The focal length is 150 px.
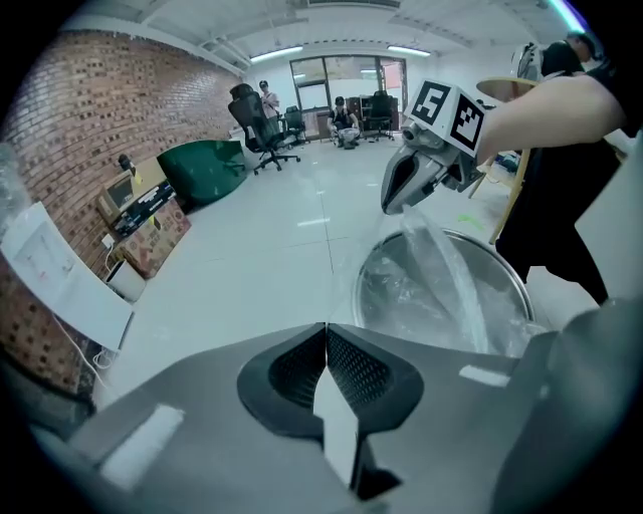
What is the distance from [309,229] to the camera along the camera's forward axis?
762 millimetres

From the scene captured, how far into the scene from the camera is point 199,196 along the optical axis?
131.7 cm

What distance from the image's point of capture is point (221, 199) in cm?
142.7

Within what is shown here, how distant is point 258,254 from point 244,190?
116.8 centimetres

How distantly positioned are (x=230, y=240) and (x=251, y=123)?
1560 mm

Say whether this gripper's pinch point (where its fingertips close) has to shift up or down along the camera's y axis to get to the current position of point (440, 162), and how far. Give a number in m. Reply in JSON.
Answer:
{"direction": "up", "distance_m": 0.162}

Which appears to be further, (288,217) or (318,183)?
(318,183)

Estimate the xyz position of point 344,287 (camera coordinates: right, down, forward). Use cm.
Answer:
(6.8, 12.0, 50.2)

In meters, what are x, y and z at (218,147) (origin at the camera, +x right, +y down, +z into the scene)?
(-1.112, -1.114, 1.217)

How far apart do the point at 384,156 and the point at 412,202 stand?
201.8 cm

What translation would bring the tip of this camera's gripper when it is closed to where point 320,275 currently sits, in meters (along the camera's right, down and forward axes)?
(-0.019, 0.032, 0.440)

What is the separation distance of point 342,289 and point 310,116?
4.875 meters

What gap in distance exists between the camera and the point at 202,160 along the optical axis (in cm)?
109.3

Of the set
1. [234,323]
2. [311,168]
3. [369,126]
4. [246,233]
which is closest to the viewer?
[234,323]

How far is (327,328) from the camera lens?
0.101 meters

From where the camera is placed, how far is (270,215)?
3.082 ft

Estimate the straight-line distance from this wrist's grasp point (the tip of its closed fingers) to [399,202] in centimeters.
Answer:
18.5

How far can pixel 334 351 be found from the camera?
94 mm

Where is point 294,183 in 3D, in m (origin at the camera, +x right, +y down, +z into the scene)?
(-0.268, -0.639, 1.315)

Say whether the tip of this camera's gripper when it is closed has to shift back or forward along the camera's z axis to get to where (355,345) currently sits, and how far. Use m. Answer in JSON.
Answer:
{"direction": "back", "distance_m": 0.034}

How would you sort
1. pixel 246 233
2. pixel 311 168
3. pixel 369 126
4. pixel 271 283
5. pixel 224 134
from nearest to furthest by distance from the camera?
1. pixel 271 283
2. pixel 246 233
3. pixel 311 168
4. pixel 224 134
5. pixel 369 126

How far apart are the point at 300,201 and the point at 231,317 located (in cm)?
82.0

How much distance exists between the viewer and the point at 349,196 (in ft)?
3.158

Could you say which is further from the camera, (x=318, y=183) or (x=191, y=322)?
(x=318, y=183)

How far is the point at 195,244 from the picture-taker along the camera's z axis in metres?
0.866

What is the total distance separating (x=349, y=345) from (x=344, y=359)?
0.013 m

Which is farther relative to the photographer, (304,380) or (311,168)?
(311,168)
